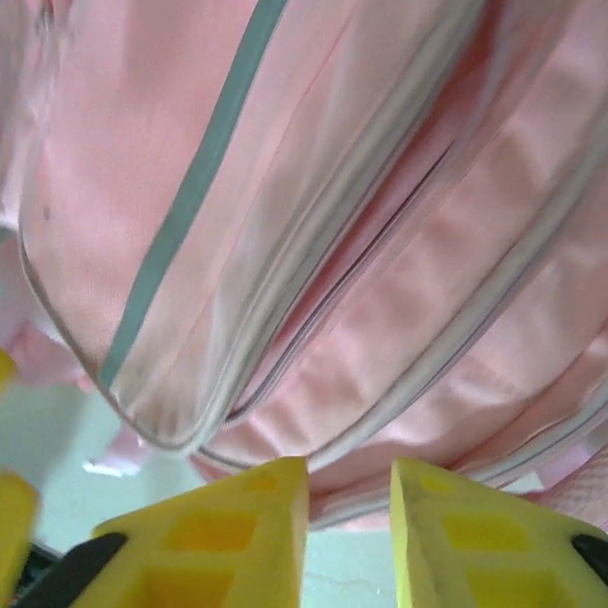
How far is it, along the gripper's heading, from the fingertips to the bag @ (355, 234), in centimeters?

6.9 cm

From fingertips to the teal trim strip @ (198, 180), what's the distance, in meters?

0.105 m

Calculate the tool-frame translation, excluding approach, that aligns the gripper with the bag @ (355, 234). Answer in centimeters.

0.1 cm right, 2.5 cm up

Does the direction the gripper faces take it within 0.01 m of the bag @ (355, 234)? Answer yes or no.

no

